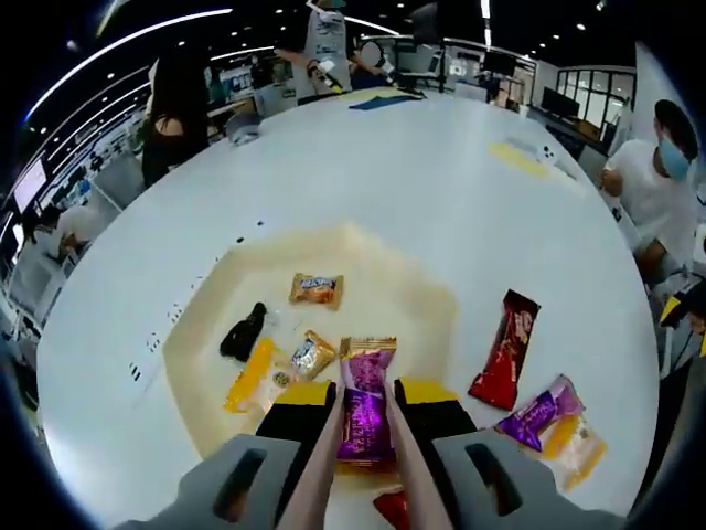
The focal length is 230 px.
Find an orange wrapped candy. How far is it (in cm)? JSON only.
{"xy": [318, 290], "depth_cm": 18.3}
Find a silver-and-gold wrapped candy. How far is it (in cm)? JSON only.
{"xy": [312, 354], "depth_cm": 14.9}
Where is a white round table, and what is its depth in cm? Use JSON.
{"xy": [440, 188], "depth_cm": 29.7}
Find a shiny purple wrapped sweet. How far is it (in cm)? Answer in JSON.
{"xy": [364, 404], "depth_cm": 9.7}
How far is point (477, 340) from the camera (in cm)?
15.9
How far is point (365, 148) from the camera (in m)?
0.40
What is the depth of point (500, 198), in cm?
28.4
